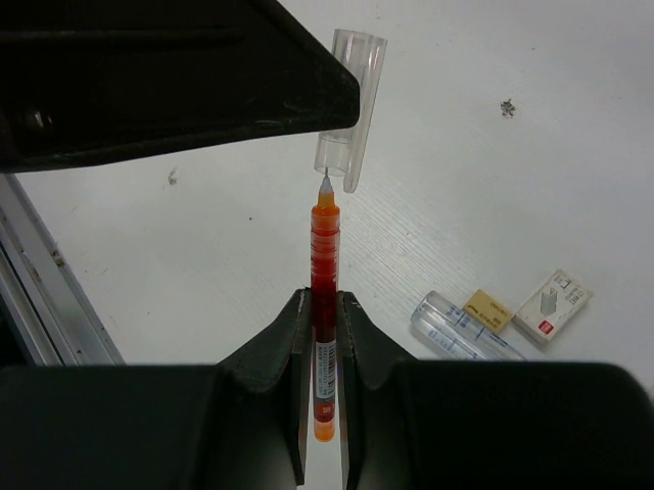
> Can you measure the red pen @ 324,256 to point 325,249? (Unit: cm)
approximately 0.3 centimetres
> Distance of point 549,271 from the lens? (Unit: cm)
approximately 33.3 centimetres
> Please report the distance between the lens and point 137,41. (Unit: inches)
approximately 3.2 inches
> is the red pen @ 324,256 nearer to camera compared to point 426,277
yep
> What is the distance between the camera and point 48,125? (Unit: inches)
approximately 3.1 inches
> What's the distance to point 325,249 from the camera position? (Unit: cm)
approximately 13.2 centimetres
